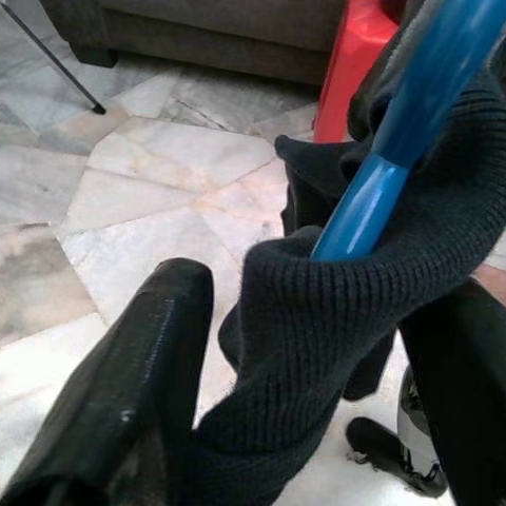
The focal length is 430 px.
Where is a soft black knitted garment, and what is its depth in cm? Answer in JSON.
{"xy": [309, 318], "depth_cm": 6.4}
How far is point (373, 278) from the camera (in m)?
0.063
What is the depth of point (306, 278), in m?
0.064
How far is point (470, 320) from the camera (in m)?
0.071
